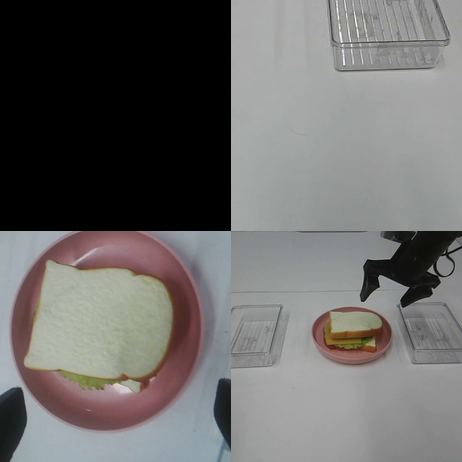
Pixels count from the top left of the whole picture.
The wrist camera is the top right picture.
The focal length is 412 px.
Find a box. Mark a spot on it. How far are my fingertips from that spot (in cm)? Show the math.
Where the fingertips would meet: pixel (343, 184), depth ≈ 12.1 cm
Box: pixel (384, 7), depth ≈ 56.1 cm
Ahead = object depth - fingertip depth = 56.1 - 12.1 = 44.0 cm
Right of the fingertips ≈ 5.5 cm
Down from the fingertips ≈ -12.5 cm
Distance = sqrt(ahead^2 + right^2 + down^2) = sqrt(44.0^2 + 5.5^2 + (-12.5)^2) = 46.1 cm
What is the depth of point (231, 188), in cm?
37.7
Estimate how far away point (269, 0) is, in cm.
55.6
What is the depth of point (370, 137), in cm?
42.2
